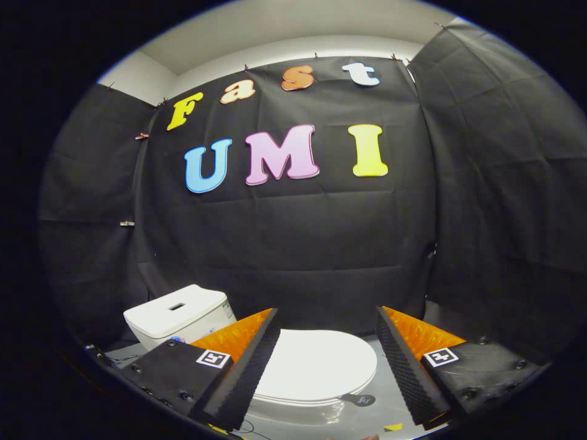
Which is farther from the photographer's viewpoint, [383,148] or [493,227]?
[383,148]

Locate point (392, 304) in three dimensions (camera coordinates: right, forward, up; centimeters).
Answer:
(51.4, 87.6, -53.5)

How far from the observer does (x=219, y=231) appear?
40.12 inches

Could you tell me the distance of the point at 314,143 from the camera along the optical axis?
900 millimetres

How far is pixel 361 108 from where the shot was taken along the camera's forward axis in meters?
0.841

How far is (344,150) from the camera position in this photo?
0.868 metres

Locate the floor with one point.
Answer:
(389, 379)

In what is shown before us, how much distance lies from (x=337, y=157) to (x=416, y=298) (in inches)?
37.92

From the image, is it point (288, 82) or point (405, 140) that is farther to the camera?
point (288, 82)

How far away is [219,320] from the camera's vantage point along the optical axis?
543mm

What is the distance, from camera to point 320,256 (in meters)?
0.920

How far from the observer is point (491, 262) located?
428 mm

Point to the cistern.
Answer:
(178, 315)

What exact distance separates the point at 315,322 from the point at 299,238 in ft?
1.844

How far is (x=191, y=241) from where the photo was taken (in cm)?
106.6

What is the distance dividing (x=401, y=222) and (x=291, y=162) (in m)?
0.624

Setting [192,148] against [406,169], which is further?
[192,148]

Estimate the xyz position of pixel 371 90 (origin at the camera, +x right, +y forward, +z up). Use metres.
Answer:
(0.394, 0.820, 0.863)

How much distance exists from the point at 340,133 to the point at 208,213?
0.842 meters
